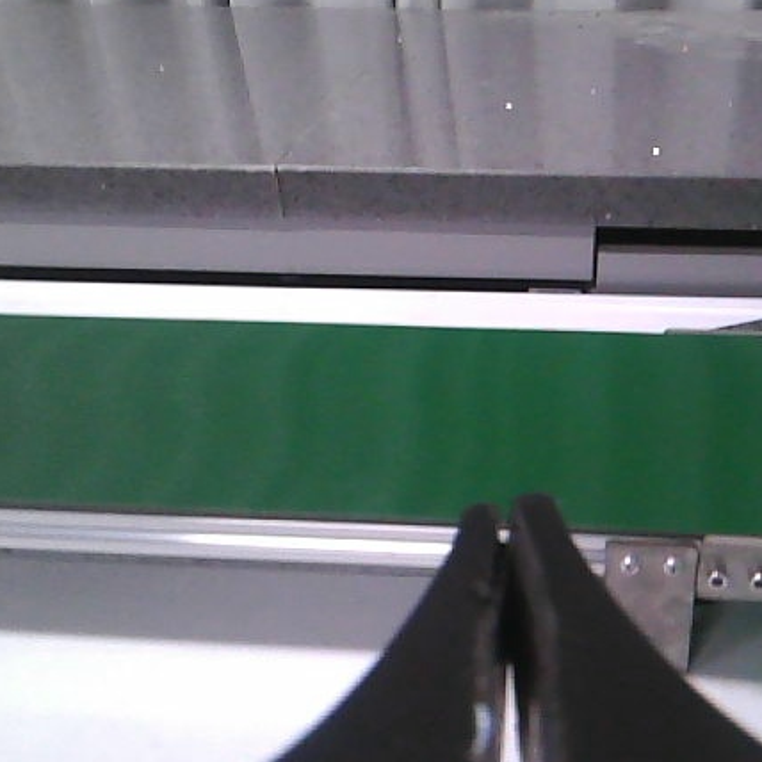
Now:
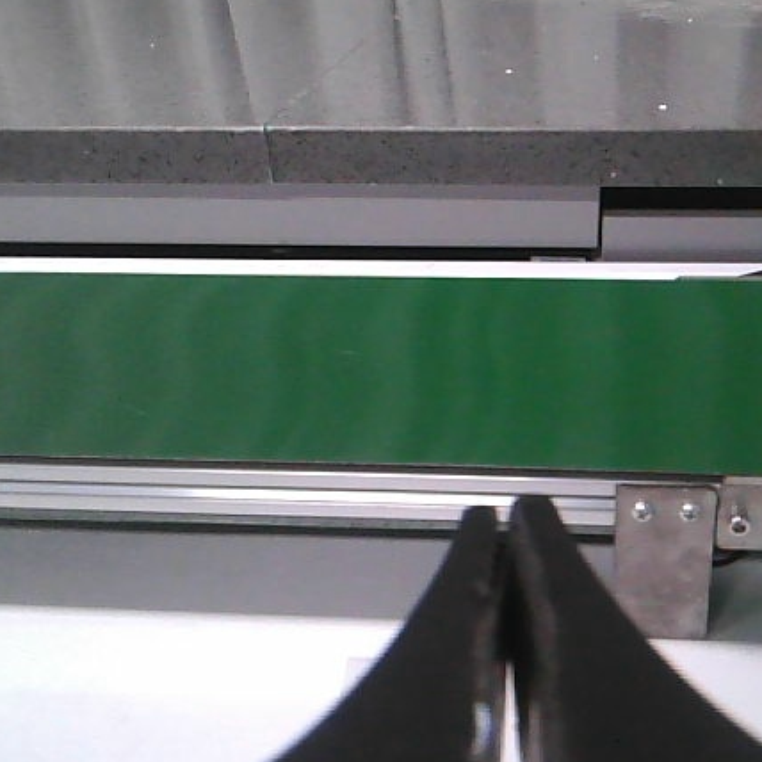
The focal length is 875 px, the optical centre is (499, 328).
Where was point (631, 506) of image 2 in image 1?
[619, 560]
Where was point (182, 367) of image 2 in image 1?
[205, 416]
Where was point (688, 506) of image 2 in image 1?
[671, 561]
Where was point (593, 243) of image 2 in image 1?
[588, 275]
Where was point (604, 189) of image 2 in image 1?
[599, 228]
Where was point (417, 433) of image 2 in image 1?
[424, 487]
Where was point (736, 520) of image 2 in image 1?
[714, 575]
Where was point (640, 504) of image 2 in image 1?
[627, 559]
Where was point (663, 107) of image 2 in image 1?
[656, 150]
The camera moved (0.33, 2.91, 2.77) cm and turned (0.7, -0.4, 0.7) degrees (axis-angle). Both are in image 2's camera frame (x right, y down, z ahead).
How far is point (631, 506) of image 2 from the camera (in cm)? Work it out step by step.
Same point in image 1: (619, 560)
Lens distortion: small
Without the rotation = (619, 560) rotated by (-0.7, 0.4, -0.7) degrees = (629, 570)
Shift in y = 570 - 506 = 64 px
Pixels from centre = 570 - 328 = 242 px
Depth = (focal length * move down - pixels from centre * move ahead) / shift = (875 * 2.91 - 242 * 2.77) / 64 = (2546.25 - 670.34) / 64 = 1875.91 / 64 = 29.3 cm
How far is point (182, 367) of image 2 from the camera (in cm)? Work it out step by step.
Same point in image 1: (205, 416)
Lens distortion: small
Without the rotation = (205, 416) rotated by (-0.7, 0.4, -0.7) degrees = (213, 430)
Shift in y = 430 - 367 = 63 px
Pixels from centre = 430 - 328 = 102 px
Depth = (focal length * move down - pixels from centre * move ahead) / shift = (875 * 2.91 - 102 * 2.77) / 63 = (2546.25 - 282.54) / 63 = 2263.71 / 63 = 35.9 cm
